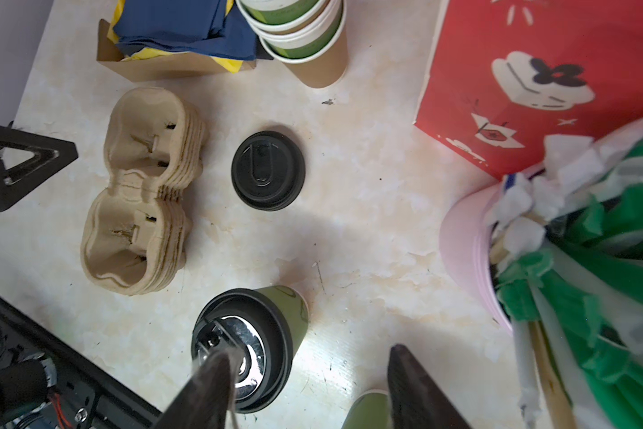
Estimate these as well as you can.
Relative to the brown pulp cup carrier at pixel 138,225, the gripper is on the right.
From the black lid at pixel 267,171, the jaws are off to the right as seen in the photo.
